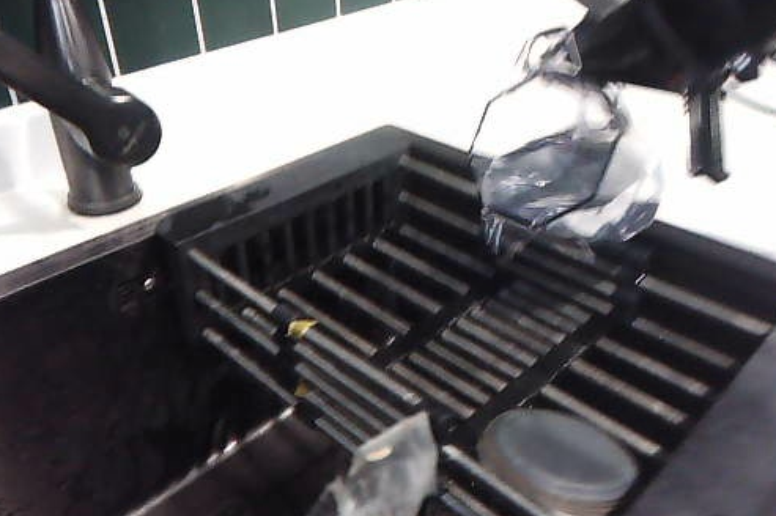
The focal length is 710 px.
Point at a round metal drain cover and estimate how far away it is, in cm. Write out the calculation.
Location: (556, 460)
Opposite edges: (497, 417), (617, 501)
Span in pixels = √((617 − 497)² + (501 − 417)²) = 146 px
Physical span ≈ 7.3 cm
Distance from the camera = focal length × physical span / span in pixels = 710 × 7.3 / 146 = 35.5 cm
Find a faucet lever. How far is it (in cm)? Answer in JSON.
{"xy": [57, 93], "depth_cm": 38.2}
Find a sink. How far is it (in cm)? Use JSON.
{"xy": [427, 323], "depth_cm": 48.8}
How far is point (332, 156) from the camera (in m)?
0.549
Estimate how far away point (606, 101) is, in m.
0.352
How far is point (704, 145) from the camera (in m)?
0.331
